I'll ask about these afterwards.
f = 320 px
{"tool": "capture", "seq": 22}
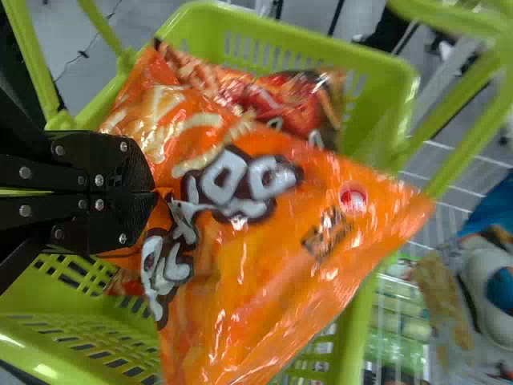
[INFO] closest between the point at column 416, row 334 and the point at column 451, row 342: the point at column 451, row 342
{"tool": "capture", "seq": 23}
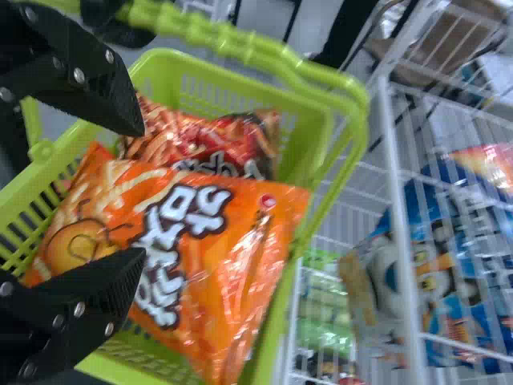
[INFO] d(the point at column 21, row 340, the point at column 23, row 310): 1.1 centimetres
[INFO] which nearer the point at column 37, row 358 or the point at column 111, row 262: the point at column 37, row 358
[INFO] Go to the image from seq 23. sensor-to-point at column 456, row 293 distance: 37.2 centimetres
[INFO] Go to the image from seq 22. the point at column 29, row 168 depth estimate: 9.8 centimetres
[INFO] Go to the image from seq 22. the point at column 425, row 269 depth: 43.3 centimetres
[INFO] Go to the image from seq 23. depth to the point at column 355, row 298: 49.2 centimetres
